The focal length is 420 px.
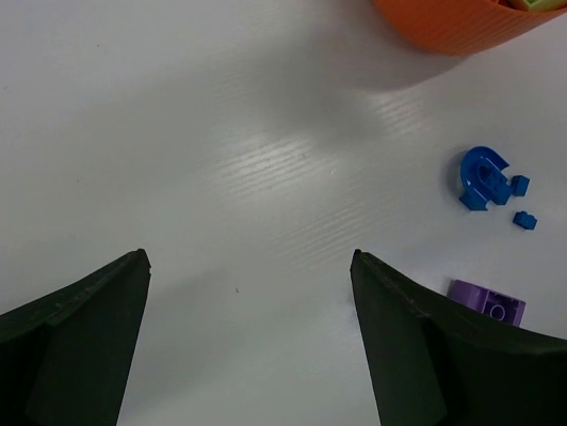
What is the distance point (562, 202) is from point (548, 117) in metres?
0.074

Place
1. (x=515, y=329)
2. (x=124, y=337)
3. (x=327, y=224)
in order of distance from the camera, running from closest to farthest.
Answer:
(x=515, y=329) → (x=124, y=337) → (x=327, y=224)

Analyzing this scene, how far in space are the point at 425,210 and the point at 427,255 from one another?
36mm

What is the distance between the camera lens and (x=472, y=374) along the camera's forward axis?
0.215 ft

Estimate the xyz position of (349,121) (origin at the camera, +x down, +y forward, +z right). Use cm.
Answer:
(-7.0, 32.2, 5.0)

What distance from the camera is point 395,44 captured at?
330mm

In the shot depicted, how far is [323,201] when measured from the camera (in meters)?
0.318

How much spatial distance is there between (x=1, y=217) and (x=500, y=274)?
1.248 feet

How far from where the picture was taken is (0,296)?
26.5cm

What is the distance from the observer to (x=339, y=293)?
1.054ft

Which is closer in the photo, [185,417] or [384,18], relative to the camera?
[185,417]

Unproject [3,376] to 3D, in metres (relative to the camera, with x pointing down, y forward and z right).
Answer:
(0.027, 0.067, -0.046)

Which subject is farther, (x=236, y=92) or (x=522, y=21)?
(x=236, y=92)

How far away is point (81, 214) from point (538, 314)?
376 millimetres

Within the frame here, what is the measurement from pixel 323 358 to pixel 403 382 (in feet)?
0.760

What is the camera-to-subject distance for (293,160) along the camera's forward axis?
312 mm

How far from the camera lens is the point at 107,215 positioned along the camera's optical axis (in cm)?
28.1

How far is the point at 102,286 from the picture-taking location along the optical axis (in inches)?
4.27

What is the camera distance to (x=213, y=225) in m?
0.298

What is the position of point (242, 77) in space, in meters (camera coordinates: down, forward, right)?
(-0.099, 0.302, -0.030)

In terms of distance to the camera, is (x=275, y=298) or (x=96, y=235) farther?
(x=275, y=298)

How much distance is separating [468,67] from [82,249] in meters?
0.329

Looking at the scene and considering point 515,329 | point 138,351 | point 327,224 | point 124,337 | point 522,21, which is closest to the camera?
point 515,329
